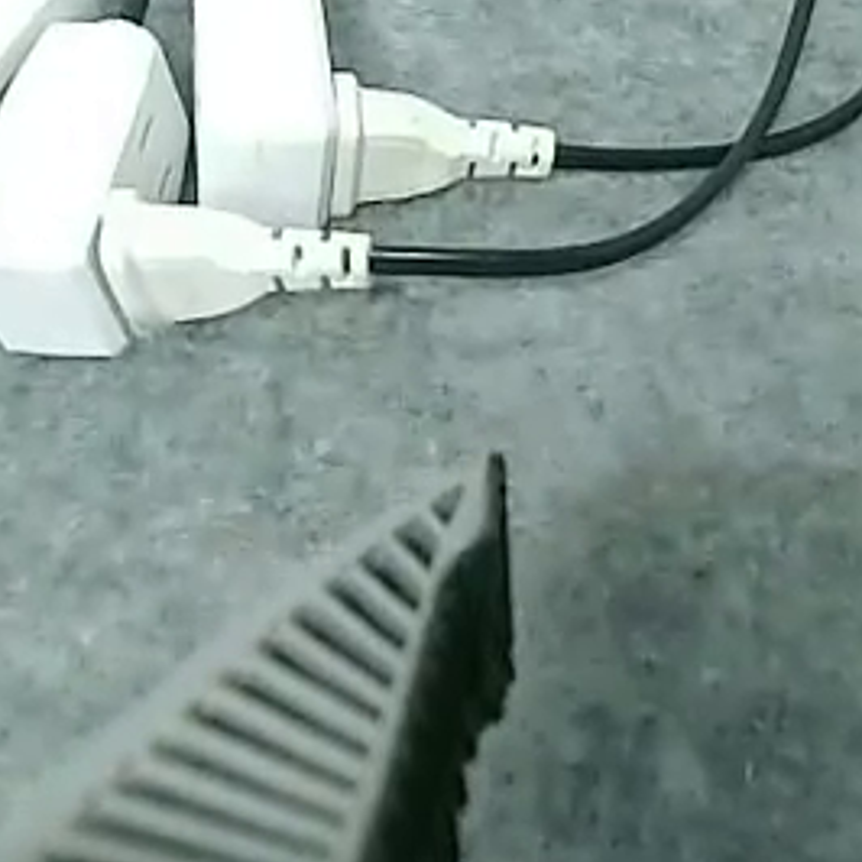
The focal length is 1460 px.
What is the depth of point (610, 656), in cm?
17.4
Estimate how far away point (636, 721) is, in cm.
17.2
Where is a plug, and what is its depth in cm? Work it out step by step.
Location: (89, 128)
Edge pixels: (16, 352), (122, 22)
Apparent span = √((122 - 16)² + (352 - 22)²) = 347 px
Physical span ≈ 4.5 cm
Distance = focal length · physical span / apparent span = 1460 · 4.5 / 347 = 18.9 cm
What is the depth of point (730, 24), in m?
0.21
